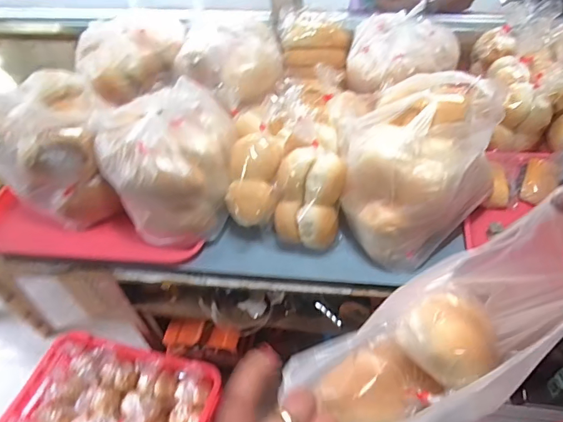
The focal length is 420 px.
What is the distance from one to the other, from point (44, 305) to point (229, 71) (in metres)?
1.12

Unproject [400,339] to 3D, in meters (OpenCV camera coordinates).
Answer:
(0.101, 0.108, 0.344)

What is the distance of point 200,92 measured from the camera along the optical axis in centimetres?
67.4

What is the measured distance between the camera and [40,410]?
1187 mm

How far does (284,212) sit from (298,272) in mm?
106

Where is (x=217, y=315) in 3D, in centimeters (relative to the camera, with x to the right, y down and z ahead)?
(-15.7, 26.1, 106.4)

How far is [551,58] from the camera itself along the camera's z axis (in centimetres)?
80.1

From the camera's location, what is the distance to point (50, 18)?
1.20 metres

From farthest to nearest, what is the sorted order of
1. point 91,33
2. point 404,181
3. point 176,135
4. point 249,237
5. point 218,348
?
point 218,348 → point 91,33 → point 249,237 → point 176,135 → point 404,181

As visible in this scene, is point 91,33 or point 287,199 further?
point 91,33

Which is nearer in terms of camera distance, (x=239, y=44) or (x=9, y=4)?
(x=239, y=44)

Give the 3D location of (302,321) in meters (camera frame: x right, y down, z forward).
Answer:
(0.057, 0.280, 1.057)

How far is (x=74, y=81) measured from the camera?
0.78 meters

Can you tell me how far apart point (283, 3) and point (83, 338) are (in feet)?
3.59

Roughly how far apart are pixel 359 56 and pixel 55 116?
55.8cm

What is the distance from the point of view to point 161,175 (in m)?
0.63

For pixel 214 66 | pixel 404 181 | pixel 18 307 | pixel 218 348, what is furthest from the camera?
pixel 18 307

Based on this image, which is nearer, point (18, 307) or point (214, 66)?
point (214, 66)

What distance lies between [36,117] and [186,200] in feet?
0.93

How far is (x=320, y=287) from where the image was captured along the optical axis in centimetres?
68.9

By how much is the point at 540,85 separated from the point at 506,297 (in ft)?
1.71

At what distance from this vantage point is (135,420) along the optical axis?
1149 millimetres

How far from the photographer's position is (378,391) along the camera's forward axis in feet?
1.11
